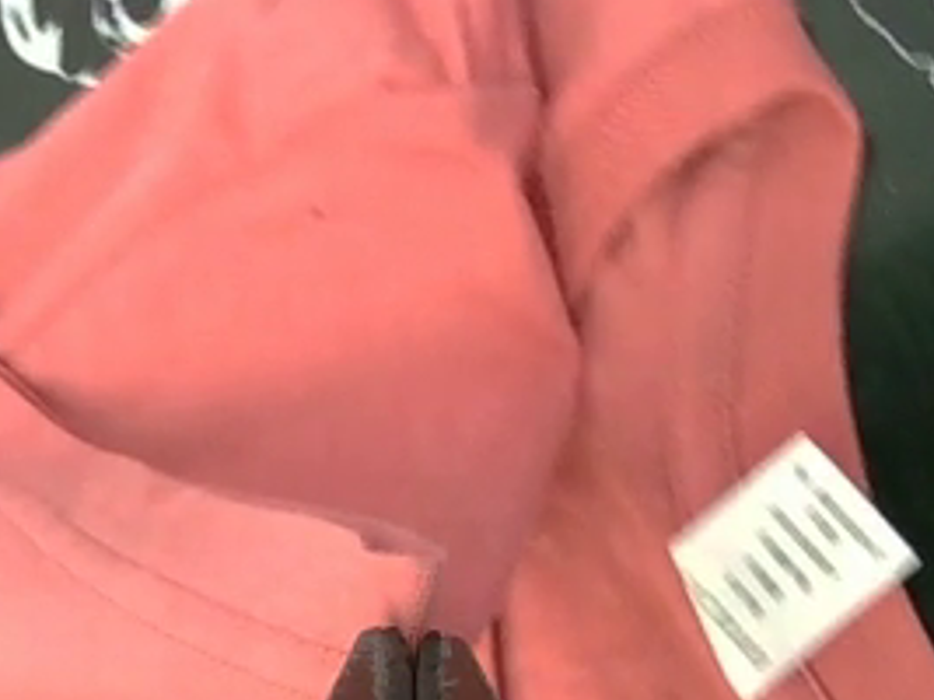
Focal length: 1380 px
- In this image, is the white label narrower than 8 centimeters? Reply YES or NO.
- YES
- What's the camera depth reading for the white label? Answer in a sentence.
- Its depth is about 21.1 centimeters.
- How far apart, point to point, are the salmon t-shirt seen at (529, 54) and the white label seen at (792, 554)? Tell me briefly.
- roughly 9.6 centimeters
